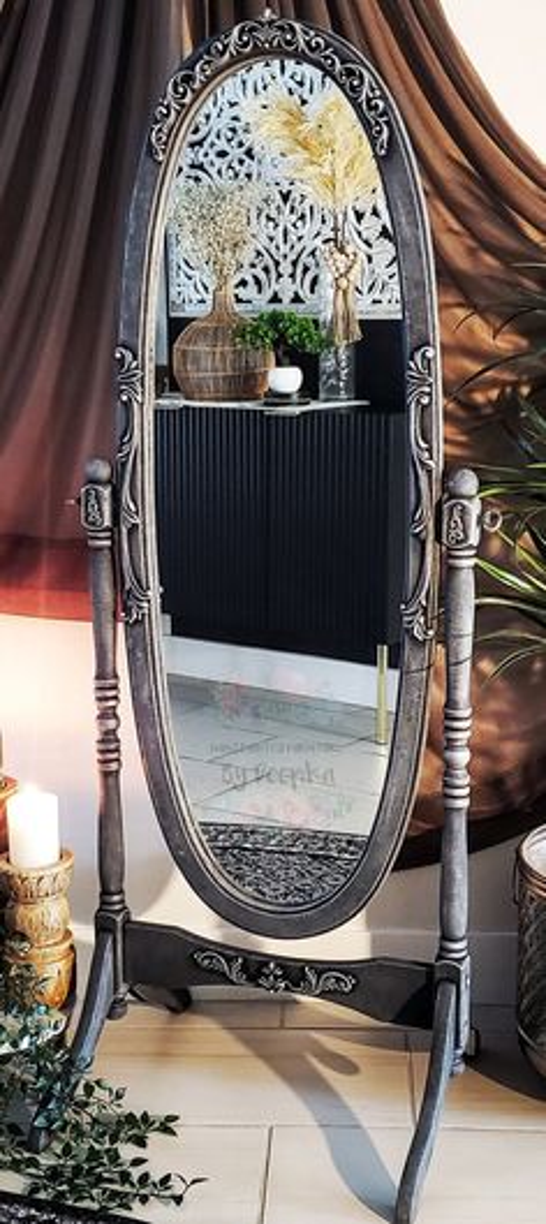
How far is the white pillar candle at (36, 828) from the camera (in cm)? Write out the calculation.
Opposite edges: (31, 785), (35, 870)
Physical span: about 12.9 cm
Span in pixels = sqrt((35 - 31)^2 + (870 - 785)^2) = 85 px
Focal length: about 1500 px
Depth = focal length * physical span / span in pixels = 1500 * 12.9 / 85 = 227.6 cm
